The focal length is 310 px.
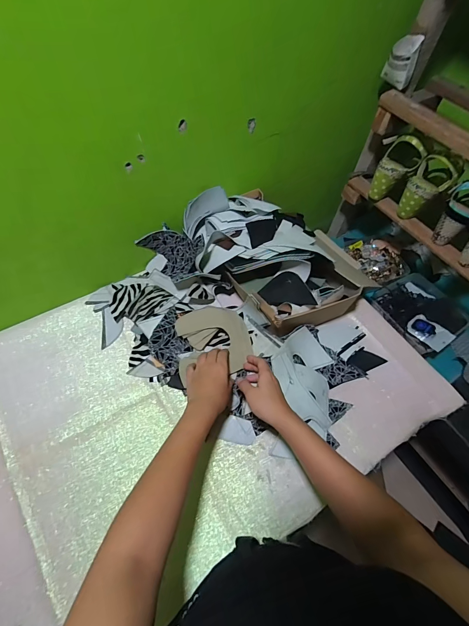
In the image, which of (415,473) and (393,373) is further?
(415,473)

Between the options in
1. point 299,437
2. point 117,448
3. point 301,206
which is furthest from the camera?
point 301,206

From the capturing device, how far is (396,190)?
2.528 ft

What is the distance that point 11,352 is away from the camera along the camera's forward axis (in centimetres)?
63.8

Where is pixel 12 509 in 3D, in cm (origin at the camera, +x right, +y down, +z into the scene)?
(-35.0, 30.9, 49.5)

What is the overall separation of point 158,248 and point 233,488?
0.513 metres

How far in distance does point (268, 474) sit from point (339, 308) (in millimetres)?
358

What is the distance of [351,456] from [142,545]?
0.409 meters

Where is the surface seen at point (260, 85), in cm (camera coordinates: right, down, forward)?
(4.9, -42.5, 58.5)

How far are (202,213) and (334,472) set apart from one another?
0.532 meters

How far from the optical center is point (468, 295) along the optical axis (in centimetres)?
94.8

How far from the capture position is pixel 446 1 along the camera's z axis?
1.914ft

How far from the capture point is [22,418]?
565 millimetres

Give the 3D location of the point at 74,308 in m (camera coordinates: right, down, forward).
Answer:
(-0.351, -0.010, 0.688)

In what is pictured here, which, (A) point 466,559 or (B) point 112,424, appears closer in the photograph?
(B) point 112,424

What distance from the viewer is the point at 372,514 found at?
0.379m

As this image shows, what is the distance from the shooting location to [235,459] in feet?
1.821

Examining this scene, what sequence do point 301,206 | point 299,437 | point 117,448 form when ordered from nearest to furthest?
point 299,437, point 117,448, point 301,206

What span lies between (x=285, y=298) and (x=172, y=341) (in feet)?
0.786

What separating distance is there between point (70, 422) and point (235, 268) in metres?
0.409

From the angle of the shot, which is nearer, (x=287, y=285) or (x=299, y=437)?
(x=299, y=437)

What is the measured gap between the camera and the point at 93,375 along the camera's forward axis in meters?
0.613

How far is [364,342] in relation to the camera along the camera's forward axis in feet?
2.258
